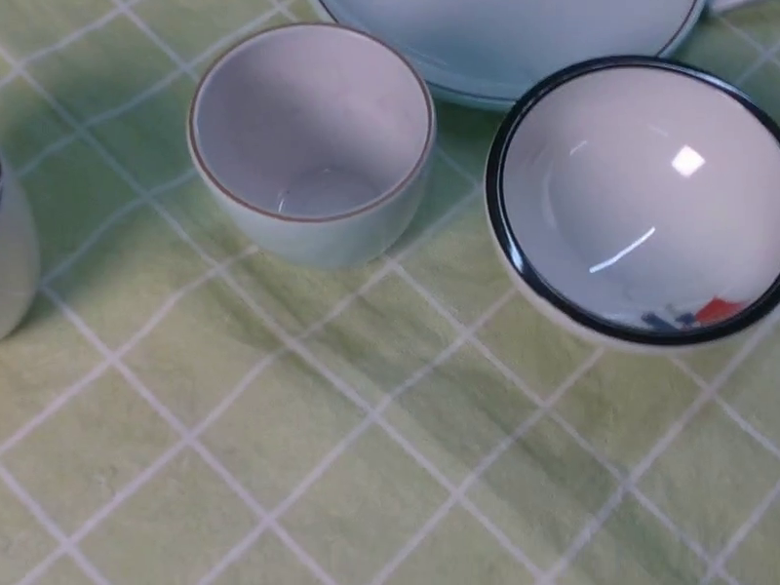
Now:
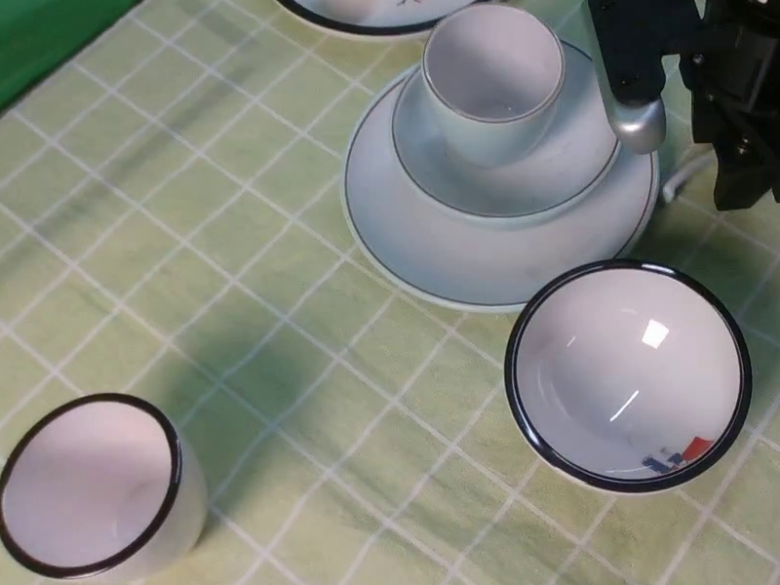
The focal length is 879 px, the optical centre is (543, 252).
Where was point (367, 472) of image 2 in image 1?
[271, 277]
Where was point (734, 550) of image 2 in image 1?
[740, 446]
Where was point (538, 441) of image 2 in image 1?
[522, 263]
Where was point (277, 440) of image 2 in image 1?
[151, 215]
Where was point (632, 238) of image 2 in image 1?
[666, 48]
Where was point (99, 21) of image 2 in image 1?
out of view
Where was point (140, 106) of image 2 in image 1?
out of view
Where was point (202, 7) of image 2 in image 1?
out of view
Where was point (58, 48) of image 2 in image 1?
out of view
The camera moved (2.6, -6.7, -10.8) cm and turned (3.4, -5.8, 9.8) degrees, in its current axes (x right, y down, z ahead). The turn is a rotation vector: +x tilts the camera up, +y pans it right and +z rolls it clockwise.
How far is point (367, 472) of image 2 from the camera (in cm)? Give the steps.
In image 1: (271, 277)
Lens distortion: small
With the camera's turn undone = (271, 277) rotated by (-3.4, 5.8, -9.8) degrees = (377, 365)
Disparity in y = 365 - 472 = -107 px
Pixels from centre = 365 - 252 = 113 px
Depth = (focal length * move down - pixels from centre * move ahead) / disparity = (879 * (-6.7) - 113 * (-10.8)) / (-107) = (-5889.3 - (-1220.4)) / (-107) = -4668.9 / (-107) = 43.6 cm
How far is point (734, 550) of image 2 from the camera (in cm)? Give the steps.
In image 1: (740, 446)
Lens distortion: small
With the camera's turn undone = (740, 446) rotated by (-3.4, 5.8, -9.8) degrees = (876, 462)
Disparity in x = 876 - 734 = 142 px
Pixels from centre = 876 - 543 = 333 px
Depth = (focal length * move right - pixels from centre * move ahead) / disparity = (879 * 2.6 - 333 * (-10.8)) / 142 = (2285.4 - (-3596.4)) / 142 = 5881.8 / 142 = 41.4 cm
